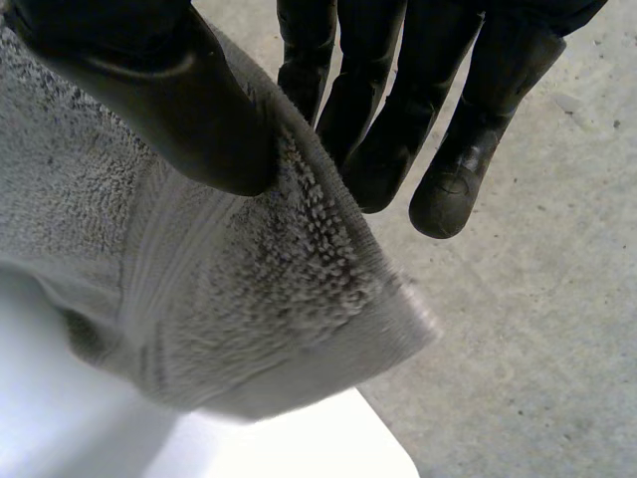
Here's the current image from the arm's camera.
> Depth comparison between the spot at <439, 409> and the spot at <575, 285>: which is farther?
The spot at <439, 409>
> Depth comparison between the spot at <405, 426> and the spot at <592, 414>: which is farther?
The spot at <405, 426>
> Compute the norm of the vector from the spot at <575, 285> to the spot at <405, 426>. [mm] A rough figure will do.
About 379 mm
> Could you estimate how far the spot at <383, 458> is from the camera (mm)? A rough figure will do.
About 650 mm
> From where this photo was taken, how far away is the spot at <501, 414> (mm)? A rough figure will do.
About 655 mm
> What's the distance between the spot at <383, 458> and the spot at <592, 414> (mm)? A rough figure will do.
About 336 mm
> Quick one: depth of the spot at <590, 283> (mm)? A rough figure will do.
About 592 mm
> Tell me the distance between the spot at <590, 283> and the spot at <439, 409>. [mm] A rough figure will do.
About 324 mm
